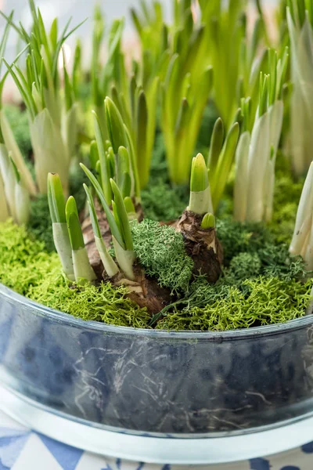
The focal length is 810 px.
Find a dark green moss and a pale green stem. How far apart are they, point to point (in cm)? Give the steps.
Dark green moss: at (163, 254), depth ~ 40.7 cm
Pale green stem: at (63, 248), depth ~ 42.2 cm
Offset in the image plane ~ 5.2 cm
Depth offset = 42.2 - 40.7 = 1.5 cm
Straight-line distance = sqrt(offset in the image plane**2 + depth offset**2) = sqrt(5.2**2 + 1.5**2) = 5.4 cm
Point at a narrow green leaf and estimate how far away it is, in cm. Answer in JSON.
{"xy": [102, 160], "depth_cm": 43.3}
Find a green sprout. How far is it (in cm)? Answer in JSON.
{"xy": [260, 147], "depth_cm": 46.1}
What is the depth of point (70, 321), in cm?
39.9
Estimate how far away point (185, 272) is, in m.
0.411
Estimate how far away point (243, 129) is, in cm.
46.0
